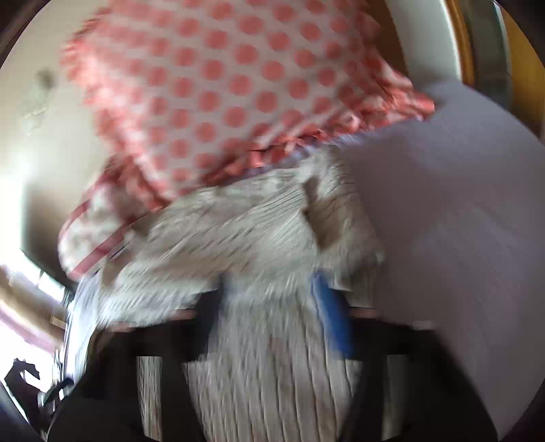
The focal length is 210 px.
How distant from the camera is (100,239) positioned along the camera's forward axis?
33.6cm

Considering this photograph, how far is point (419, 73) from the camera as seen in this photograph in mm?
265

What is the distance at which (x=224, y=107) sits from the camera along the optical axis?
0.234 m

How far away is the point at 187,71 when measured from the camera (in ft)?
0.646

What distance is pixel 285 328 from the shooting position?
0.452ft

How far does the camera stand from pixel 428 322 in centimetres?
9.6

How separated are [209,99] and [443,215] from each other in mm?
283

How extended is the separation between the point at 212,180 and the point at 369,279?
0.864ft

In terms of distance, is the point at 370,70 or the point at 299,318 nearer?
the point at 299,318

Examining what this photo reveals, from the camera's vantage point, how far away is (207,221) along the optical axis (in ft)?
0.876

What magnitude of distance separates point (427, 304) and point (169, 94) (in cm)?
34.3

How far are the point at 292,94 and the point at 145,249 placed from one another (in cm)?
33.4

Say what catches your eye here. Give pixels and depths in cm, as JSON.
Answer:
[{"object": "sweater", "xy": [266, 357], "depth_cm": 13.0}, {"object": "polka-dot pillow", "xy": [232, 92], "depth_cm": 22.3}]

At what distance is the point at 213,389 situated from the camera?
12.7 centimetres

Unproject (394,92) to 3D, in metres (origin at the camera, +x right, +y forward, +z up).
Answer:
(0.196, 0.244, 0.206)

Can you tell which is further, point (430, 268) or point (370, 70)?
point (370, 70)

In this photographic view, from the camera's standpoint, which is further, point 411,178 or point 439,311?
point 411,178

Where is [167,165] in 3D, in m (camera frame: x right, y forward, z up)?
(-0.152, 0.274, 0.082)
